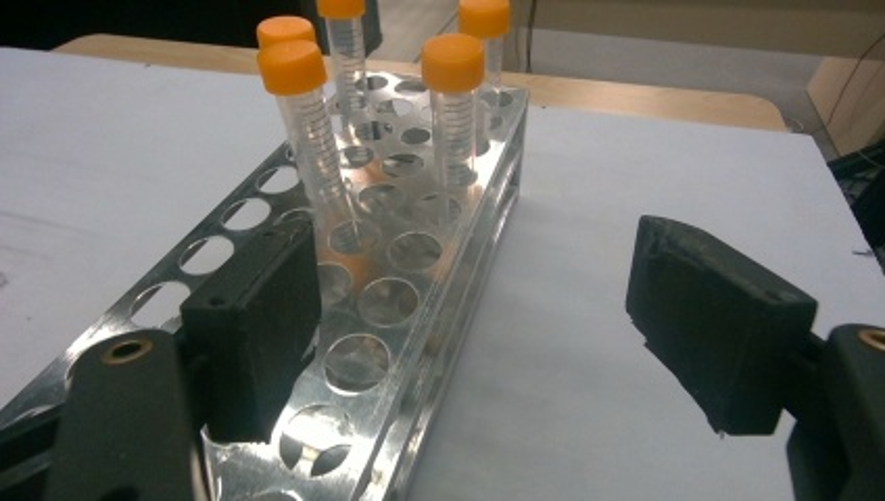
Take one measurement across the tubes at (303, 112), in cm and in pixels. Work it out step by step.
Physical size: about 6.4 cm
Endpoints: (284, 43), (335, 222)
Apparent size = sqrt((335 - 284)^2 + (222 - 43)^2) = 186 px
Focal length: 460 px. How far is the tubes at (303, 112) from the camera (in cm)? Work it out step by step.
Distance = focal length * physical size / apparent size = 460 * 6.4 / 186 = 15.8 cm
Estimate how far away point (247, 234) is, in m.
0.17
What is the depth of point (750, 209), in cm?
28.4
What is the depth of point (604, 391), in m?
0.20
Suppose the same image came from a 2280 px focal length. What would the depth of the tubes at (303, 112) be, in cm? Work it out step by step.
Distance = focal length * physical size / apparent size = 2280 * 6.4 / 186 = 78.5 cm
